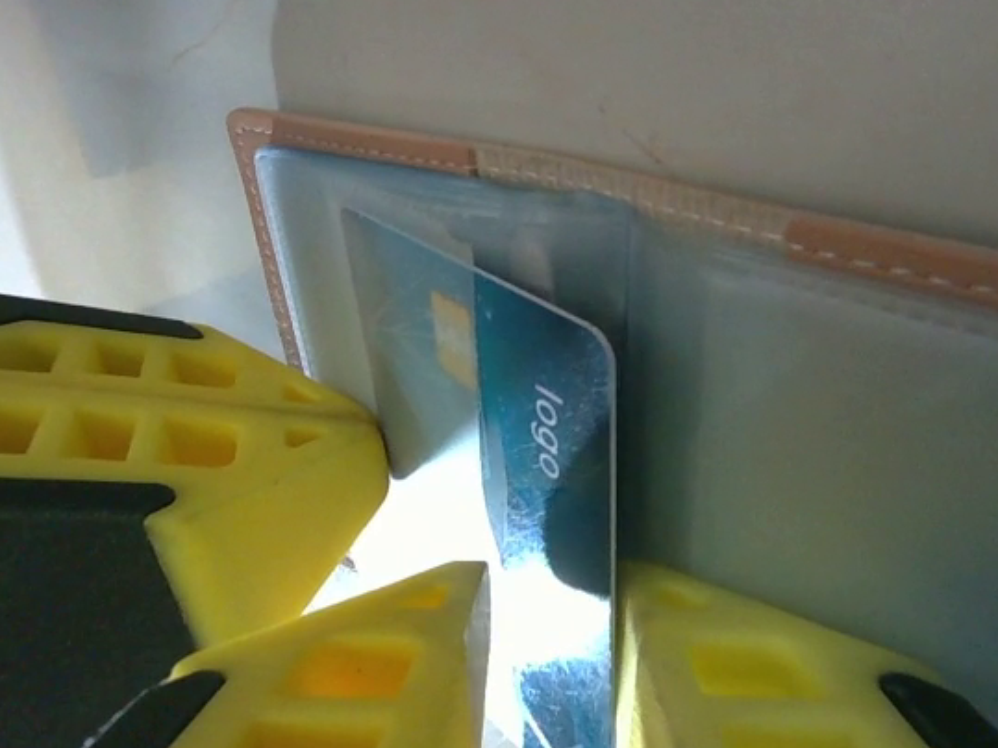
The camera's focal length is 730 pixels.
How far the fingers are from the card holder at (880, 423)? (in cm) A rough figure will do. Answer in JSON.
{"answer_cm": 5}
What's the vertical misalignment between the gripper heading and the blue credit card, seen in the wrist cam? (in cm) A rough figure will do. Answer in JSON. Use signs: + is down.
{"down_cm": -3}
